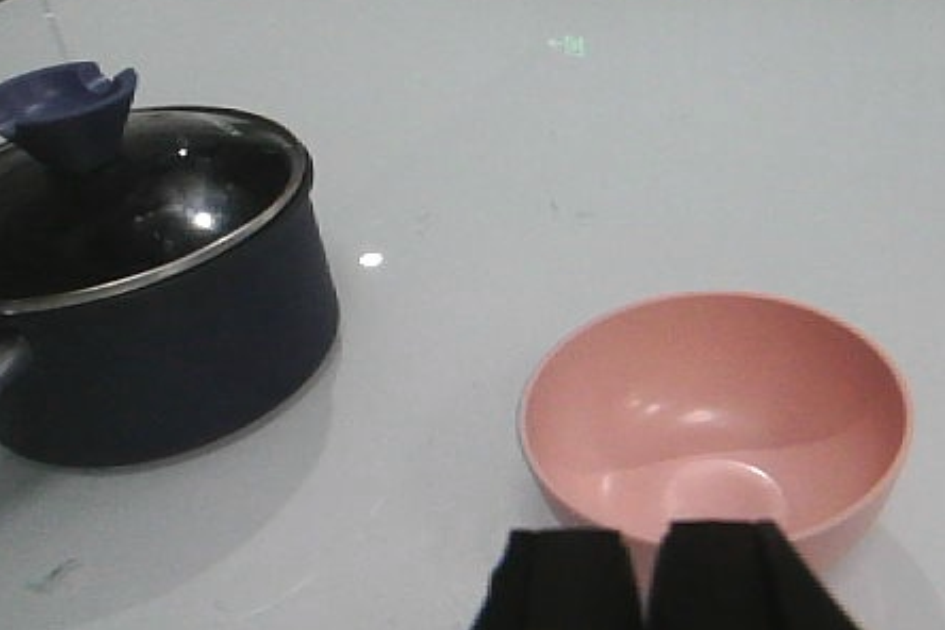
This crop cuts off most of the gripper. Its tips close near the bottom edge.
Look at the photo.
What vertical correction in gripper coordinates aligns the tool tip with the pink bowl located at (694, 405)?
The TCP, moving up or down in the gripper's frame to center on the pink bowl located at (694, 405), needs to go 4.2 inches down.
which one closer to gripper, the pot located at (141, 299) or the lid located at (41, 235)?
It's the pot.
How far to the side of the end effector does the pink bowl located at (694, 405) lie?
1.0 inches to the right to line up with the pink bowl located at (694, 405).
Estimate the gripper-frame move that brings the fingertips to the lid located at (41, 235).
The hand-frame displacement from the fingertips to the lid located at (41, 235) is 9.2 inches to the left, 1.8 inches down and 11.9 inches forward.
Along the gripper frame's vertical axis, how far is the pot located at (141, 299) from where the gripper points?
The gripper's vertical error to the pot located at (141, 299), expressed in its own frame, is 2.3 inches down.
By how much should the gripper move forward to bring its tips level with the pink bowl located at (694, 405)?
11.0 inches along the approach axis.
